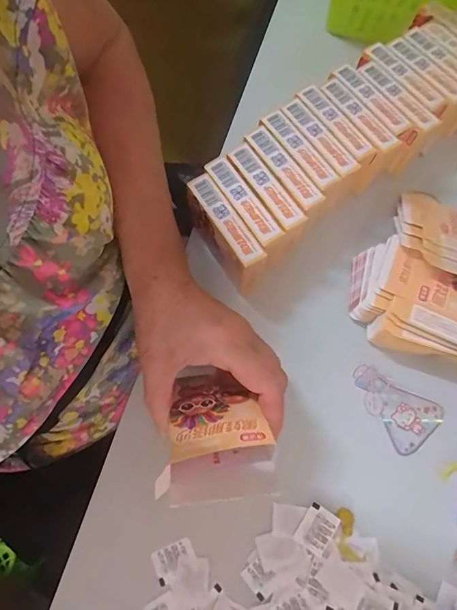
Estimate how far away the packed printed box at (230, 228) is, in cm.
33.9
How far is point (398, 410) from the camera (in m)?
0.321
